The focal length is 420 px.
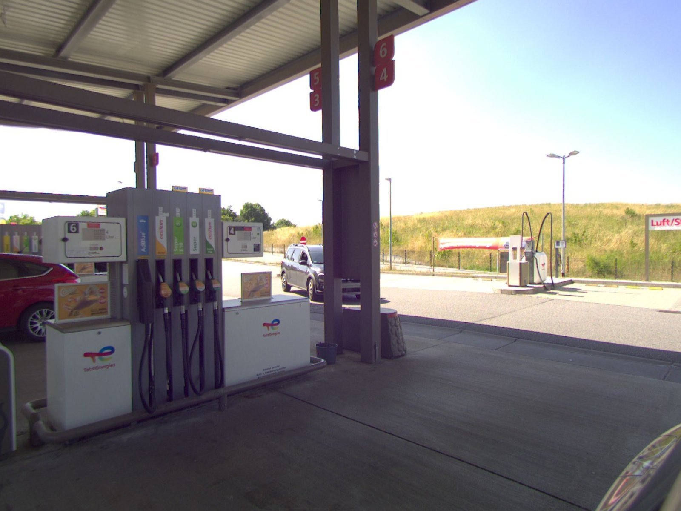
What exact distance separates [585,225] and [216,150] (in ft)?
155

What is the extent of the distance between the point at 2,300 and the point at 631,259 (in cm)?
4038

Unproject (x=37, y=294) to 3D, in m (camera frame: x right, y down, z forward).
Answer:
(-4.96, 0.61, 6.54)

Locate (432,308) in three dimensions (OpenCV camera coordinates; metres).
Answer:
(2.26, 1.26, 10.74)

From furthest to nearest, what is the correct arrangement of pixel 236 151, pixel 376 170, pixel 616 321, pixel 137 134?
pixel 616 321 → pixel 376 170 → pixel 236 151 → pixel 137 134

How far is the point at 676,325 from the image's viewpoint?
8.82 metres

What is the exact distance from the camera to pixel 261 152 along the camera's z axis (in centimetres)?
512

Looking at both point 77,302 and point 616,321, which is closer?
point 77,302

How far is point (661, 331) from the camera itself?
8.21m

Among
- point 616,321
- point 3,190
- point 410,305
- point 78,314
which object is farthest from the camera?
point 410,305

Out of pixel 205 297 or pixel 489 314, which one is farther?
pixel 489 314

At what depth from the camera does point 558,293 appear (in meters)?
13.6

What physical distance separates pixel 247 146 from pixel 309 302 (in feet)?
6.41

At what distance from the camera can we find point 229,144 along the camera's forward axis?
476cm

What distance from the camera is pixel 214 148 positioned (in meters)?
4.65

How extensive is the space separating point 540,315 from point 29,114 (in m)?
9.65

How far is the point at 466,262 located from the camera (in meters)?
40.4

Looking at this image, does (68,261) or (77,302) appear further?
(77,302)

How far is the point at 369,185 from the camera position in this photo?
561 cm

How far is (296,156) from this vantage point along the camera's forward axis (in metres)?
5.57

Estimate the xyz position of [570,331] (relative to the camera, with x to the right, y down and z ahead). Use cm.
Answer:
(409, 131, 792)

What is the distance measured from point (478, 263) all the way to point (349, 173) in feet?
110

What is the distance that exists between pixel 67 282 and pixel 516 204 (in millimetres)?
68110
